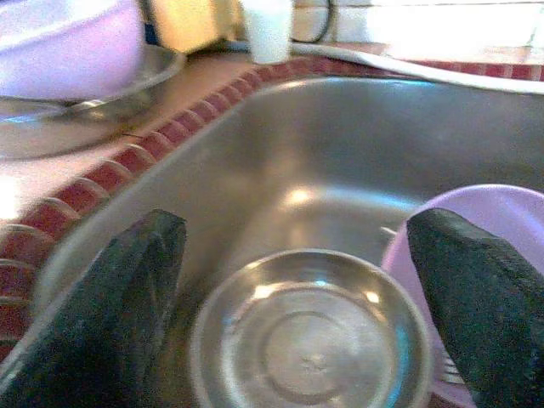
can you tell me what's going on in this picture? a gripper is reaching into a metal kitchen sink that holds a shiny round metal bowl and a purple container, with more kitchen stuff on the counter behind.
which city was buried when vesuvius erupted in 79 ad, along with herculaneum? pompeii was buried in that eruption.
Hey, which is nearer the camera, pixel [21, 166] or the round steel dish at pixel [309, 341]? pixel [21, 166]
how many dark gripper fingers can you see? two
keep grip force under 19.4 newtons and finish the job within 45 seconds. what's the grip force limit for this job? the grip force has to stay under 19.4 newtons.
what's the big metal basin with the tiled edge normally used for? washing dishes
